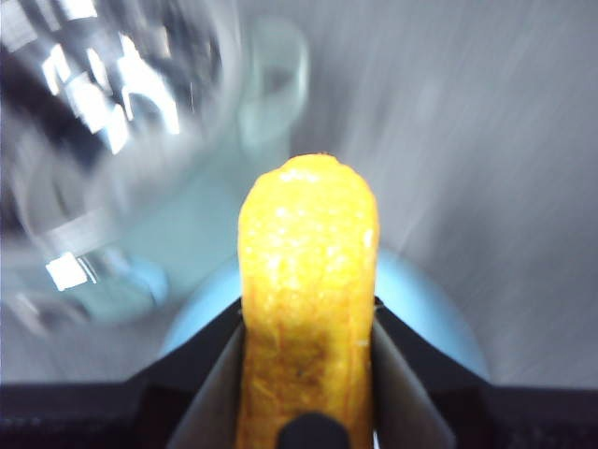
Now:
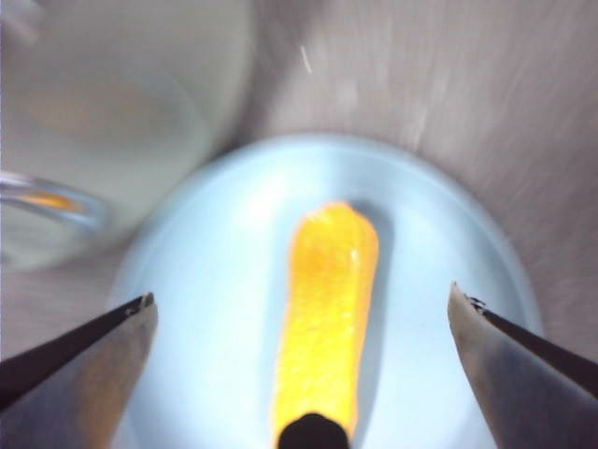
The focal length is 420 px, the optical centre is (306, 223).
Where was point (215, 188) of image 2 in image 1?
hidden
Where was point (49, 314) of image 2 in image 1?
[104, 360]
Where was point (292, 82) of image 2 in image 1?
hidden
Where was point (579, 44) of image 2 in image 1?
[519, 191]
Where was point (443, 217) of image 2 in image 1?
[417, 308]
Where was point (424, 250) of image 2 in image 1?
hidden
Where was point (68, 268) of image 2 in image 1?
[125, 324]
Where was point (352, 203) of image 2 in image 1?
hidden
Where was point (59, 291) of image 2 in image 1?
[115, 341]
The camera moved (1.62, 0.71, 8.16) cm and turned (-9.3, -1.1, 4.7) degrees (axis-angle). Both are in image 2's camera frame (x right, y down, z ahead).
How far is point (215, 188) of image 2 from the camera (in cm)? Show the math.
In image 1: hidden, so can't triangulate
Estimated depth: about 22.5 cm
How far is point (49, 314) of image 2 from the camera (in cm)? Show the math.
In image 1: (104, 360)
Lens distortion: small
Without the rotation = (104, 360) rotated by (9.3, 1.1, -4.7) degrees = (130, 302)
Parallax in x = 130 - 49 = 81 px
Pixels from centre = 130 - 306 = -176 px
Depth = (focal length * move right - pixels from centre * move ahead) / parallax = (420 * 1.62 - (-176) * 8.16) / 81 = (680.4 - (-1436.16)) / 81 = 2116.56 / 81 = 26.1 cm
